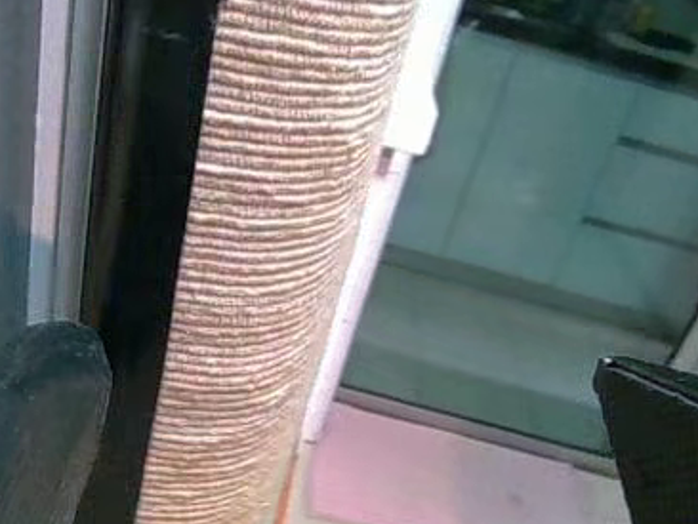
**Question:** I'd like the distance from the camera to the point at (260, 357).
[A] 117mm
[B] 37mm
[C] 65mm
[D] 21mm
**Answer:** A

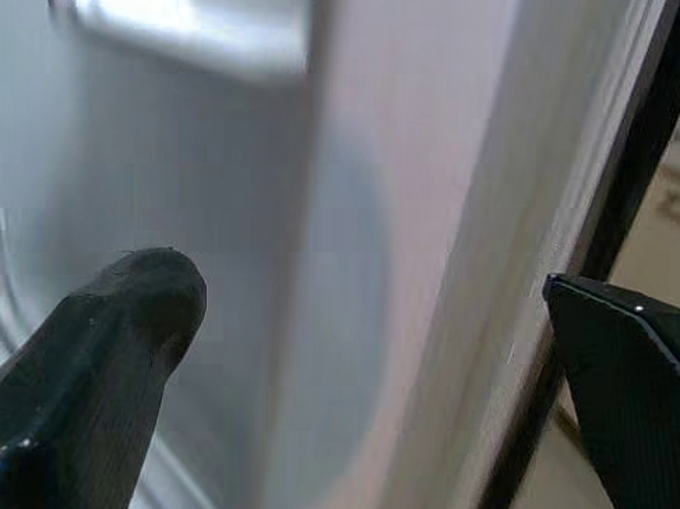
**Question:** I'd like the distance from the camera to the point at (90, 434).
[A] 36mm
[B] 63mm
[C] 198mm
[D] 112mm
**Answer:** B

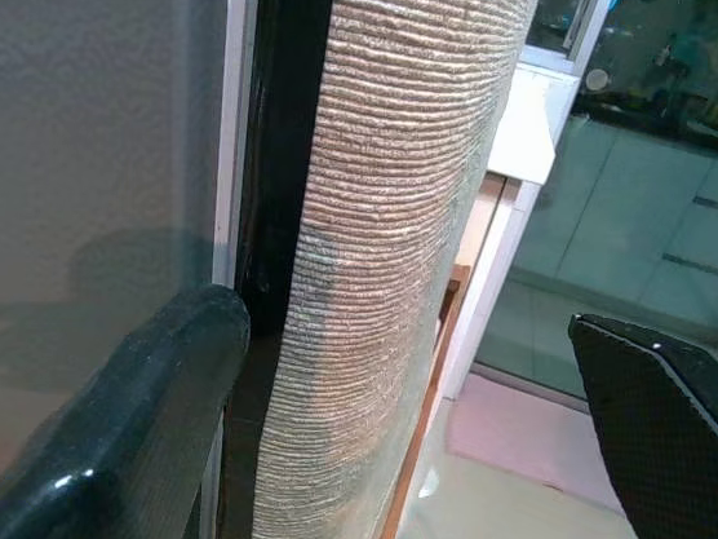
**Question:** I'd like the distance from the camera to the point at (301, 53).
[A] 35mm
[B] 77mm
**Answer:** B

